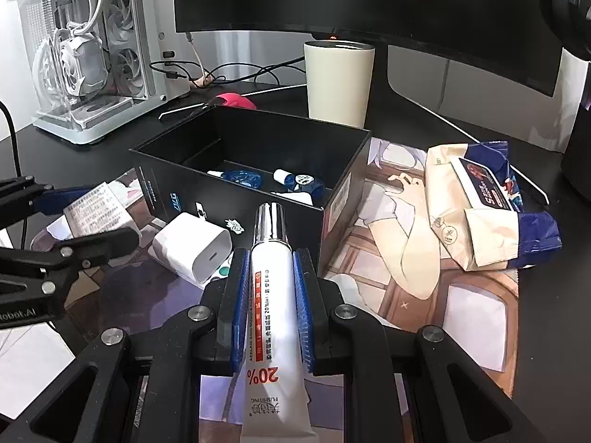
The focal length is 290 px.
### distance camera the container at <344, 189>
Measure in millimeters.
182

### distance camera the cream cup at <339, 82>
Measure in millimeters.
295

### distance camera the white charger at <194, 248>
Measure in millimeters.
185

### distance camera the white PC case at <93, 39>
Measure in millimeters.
402

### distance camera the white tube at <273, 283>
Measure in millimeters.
103

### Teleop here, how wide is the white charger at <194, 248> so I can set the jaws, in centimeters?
5

